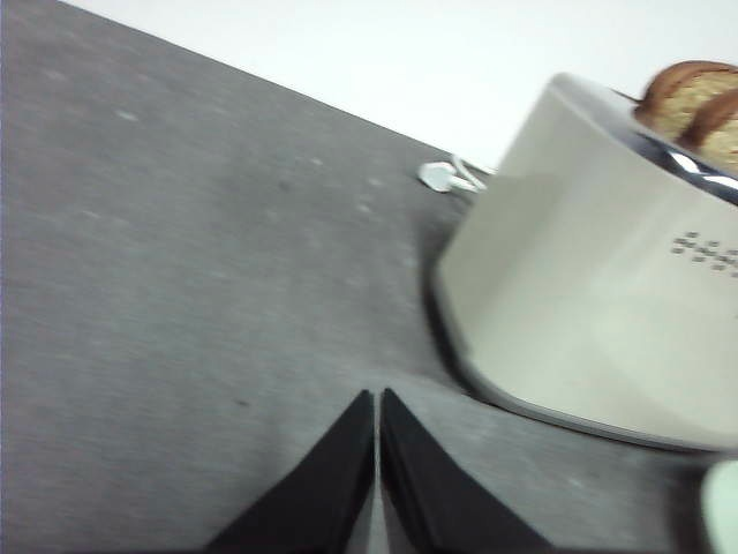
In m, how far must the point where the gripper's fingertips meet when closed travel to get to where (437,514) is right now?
0.051

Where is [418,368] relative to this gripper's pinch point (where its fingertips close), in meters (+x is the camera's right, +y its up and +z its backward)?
(0.025, -0.030, -0.217)

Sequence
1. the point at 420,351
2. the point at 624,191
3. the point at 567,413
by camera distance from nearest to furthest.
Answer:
1. the point at 624,191
2. the point at 567,413
3. the point at 420,351

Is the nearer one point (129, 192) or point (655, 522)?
point (655, 522)

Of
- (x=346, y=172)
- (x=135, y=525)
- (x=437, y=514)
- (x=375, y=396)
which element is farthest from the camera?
(x=346, y=172)

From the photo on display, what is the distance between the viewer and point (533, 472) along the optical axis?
308mm

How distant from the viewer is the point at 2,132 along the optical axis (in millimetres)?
364

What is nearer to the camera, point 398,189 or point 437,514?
point 437,514

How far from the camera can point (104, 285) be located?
0.946 ft

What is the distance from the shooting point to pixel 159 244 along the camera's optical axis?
336mm

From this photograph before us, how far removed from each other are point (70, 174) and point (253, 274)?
0.464ft

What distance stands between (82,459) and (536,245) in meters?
0.239

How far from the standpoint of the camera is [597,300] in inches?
10.84

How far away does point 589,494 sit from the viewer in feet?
1.025

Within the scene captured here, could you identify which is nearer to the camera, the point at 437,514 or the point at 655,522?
the point at 437,514

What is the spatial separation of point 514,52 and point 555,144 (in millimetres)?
467

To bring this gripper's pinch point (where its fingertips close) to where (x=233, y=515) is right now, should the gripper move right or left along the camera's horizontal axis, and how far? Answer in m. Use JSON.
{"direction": "left", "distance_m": 0.060}

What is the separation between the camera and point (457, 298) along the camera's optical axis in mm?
356

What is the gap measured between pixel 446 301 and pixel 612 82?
1.773ft

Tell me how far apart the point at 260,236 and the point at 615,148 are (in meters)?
0.246

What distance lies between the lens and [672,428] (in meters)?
0.346

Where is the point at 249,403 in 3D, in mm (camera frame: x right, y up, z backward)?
(-65, -64, -265)

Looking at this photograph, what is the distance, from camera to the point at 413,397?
0.316 meters

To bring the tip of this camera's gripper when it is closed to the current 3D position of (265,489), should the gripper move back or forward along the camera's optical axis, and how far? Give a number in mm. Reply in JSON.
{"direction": "forward", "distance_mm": 108}

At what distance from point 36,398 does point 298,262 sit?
0.631 feet

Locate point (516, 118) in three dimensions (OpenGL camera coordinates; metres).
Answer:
(0.198, 0.228, -0.751)

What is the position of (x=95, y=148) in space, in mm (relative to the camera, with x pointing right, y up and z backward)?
(-211, 97, -393)
